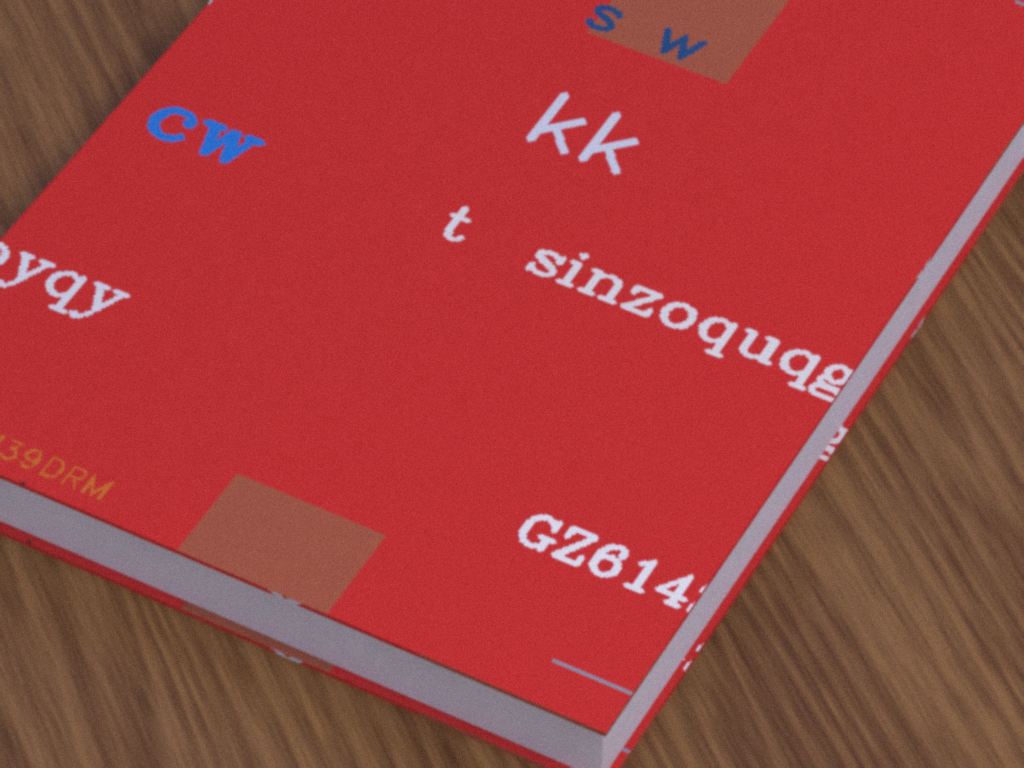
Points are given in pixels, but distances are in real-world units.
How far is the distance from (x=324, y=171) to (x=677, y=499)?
0.339 feet

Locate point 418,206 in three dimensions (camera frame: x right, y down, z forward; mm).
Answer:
(-17, -33, 859)

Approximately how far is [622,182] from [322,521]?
0.100 m

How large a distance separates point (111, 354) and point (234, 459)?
0.034 metres

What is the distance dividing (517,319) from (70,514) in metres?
0.089

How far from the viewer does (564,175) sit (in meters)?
0.865

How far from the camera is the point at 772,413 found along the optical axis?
824mm

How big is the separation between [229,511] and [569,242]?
0.089m

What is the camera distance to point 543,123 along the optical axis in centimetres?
87.4

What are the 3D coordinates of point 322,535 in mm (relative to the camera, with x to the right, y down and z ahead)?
(-33, 26, 803)

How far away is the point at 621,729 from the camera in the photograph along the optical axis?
30.98 inches

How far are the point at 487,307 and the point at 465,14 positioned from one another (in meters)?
0.079

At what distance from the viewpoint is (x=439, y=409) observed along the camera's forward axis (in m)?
0.824

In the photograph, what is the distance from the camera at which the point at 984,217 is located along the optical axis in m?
0.880

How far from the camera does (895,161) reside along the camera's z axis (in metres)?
0.868

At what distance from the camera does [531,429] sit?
82.1 cm

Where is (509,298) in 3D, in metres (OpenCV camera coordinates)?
(0.000, -0.015, 0.843)

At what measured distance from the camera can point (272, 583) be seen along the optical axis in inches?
31.33
